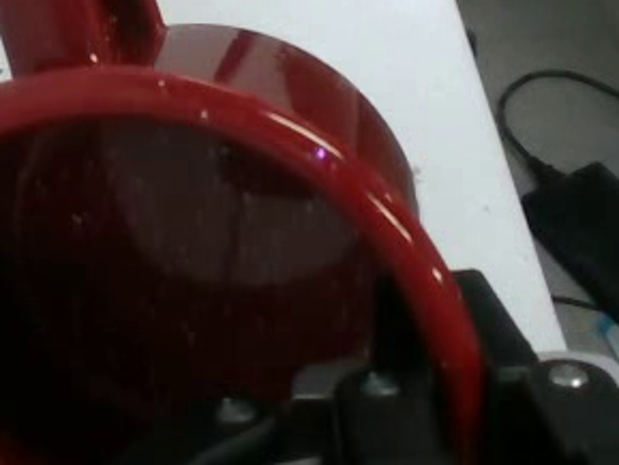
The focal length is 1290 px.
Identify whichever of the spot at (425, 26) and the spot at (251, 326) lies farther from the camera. The spot at (425, 26)
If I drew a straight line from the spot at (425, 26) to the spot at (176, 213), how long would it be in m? Around 0.423 metres
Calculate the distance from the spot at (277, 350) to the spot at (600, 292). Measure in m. Around 1.045 metres
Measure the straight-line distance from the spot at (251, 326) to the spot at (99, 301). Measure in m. Around 0.029 metres
